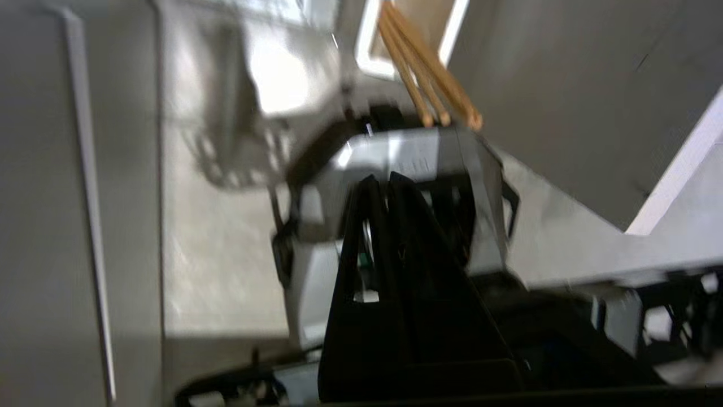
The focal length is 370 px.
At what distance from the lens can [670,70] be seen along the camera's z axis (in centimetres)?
18.7

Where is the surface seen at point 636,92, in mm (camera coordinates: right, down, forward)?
(153, -64, 202)

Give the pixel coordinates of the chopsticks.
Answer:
(427, 73)

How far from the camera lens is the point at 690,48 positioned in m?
0.180

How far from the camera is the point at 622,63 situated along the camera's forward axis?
0.212 m

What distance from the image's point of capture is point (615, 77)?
0.215m

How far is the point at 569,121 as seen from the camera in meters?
0.245

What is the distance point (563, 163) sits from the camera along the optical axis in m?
0.246

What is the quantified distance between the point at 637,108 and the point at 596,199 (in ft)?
0.179

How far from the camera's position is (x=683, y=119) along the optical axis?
0.587 feet

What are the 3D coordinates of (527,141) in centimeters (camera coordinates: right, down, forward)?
(12.7, -5.0, 27.8)

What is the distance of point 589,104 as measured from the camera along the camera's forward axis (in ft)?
0.757
